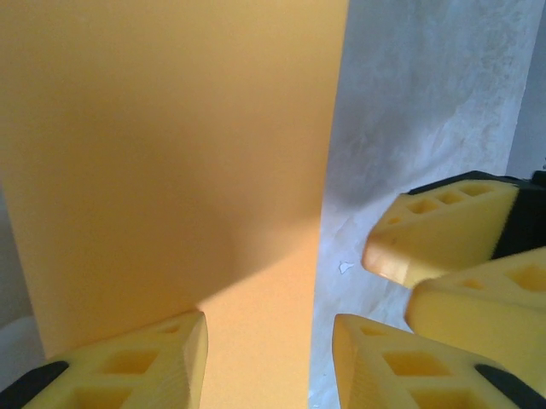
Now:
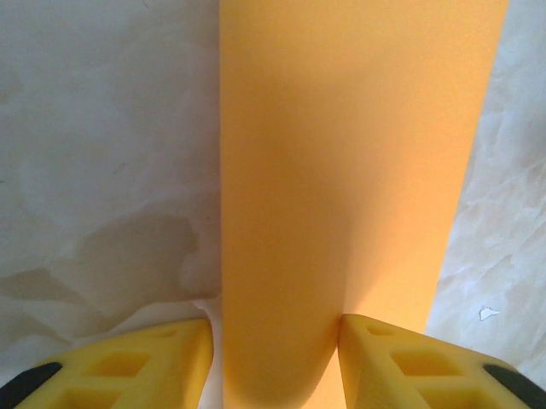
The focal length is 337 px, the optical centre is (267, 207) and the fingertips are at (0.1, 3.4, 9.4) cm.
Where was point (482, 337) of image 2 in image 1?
[345, 288]
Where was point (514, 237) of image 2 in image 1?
[352, 201]
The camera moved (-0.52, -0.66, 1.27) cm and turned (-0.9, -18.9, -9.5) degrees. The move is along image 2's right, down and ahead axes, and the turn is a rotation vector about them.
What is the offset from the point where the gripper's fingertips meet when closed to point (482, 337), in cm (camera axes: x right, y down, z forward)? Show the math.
Match in image 1: (345, 288)
Lens distortion: small, but there's too little parallax to triangulate reliably
Depth by eye ≈ 16.2 cm
Right of the camera ≈ 10.5 cm
Down from the camera ≈ 6.4 cm
Offset = (right, down, depth) - fingertips = (10.5, 6.4, 16.2) - (0.1, 3.4, 9.4) = (10.4, 3.0, 6.8) cm
Between the fingers? no
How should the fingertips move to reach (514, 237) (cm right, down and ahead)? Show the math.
Match in image 1: (352, 201)
Lens distortion: small, but there's too little parallax to triangulate reliably
Depth by eye ≈ 14.3 cm
Right of the camera ≈ 10.7 cm
Down from the camera ≈ 1.3 cm
Offset = (right, down, depth) - fingertips = (10.7, 1.3, 14.3) - (0.1, 3.4, 9.4) = (10.6, -2.1, 4.9) cm
Between the fingers? no
